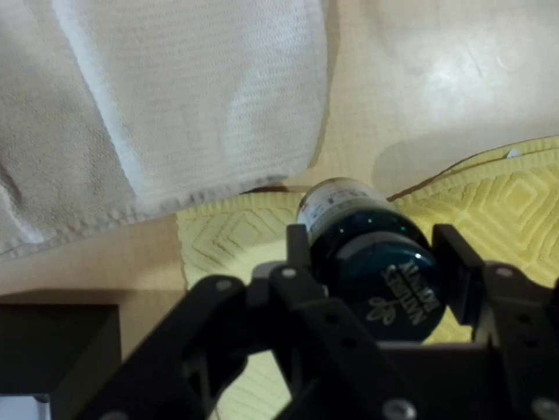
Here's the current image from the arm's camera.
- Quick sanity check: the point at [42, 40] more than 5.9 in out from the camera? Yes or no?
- Yes.
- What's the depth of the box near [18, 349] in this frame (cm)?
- Roughly 27.7 cm from the viewpoint.
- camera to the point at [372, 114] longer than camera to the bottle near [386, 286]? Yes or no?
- Yes.
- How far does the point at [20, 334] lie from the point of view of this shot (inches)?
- The camera is 11.6 in from the point at [20, 334].
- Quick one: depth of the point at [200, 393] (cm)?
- It's 9.8 cm away.
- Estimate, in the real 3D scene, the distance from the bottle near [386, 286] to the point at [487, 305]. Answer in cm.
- It's about 3.3 cm.
